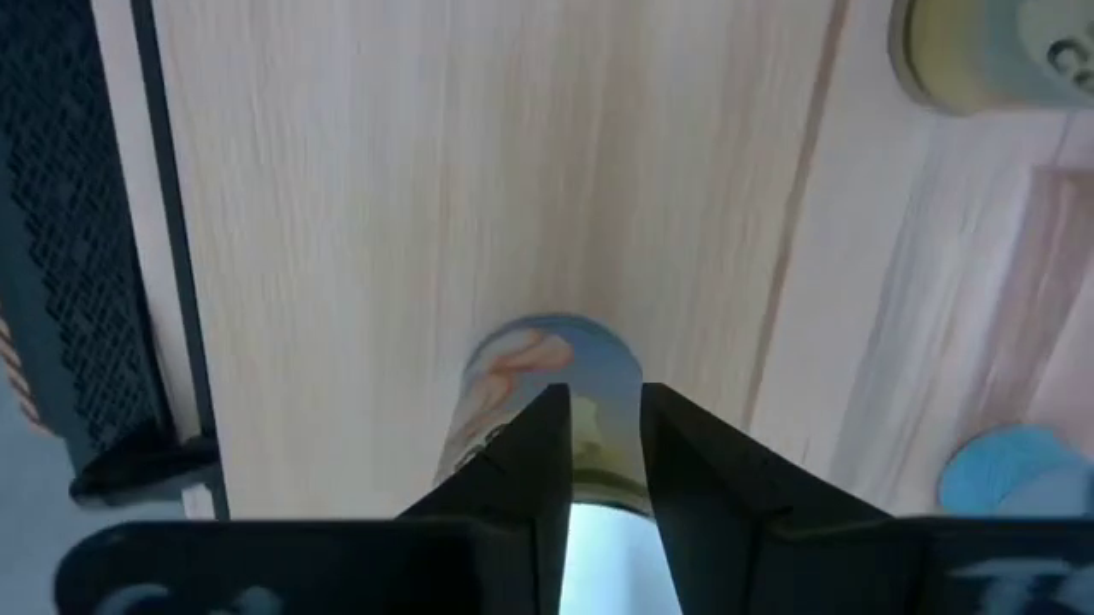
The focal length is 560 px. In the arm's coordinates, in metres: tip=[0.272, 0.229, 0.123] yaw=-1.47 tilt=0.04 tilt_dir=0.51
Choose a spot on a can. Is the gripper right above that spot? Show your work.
Can: pixel (988, 53)
Where the gripper would land: (586, 288)
Gap right in the picture ≈ 0.124 m
Gap up in the picture ≈ 0.075 m
Picture right, in the arm's axes = (cos(yaw), sin(yaw)) = (cos(-1.47), sin(-1.47)) = (0.101, -0.995)
Picture up, in the arm's axes = (-sin(yaw), cos(yaw)) = (0.995, 0.101)
Move = gap right · picture right + gap up · picture up = 0.124 · (0.101, -0.995) + 0.075 · (0.995, 0.101) = (0.087, -0.116) m
New position = tip + move = (0.272, 0.229) + (0.087, -0.116) = (0.359, 0.113) m
Distance to move = √(0.087² + (-0.116)²) = 0.145 m
Lined up (within 0.02 m)? 0.145 ≥ 0.02, so no
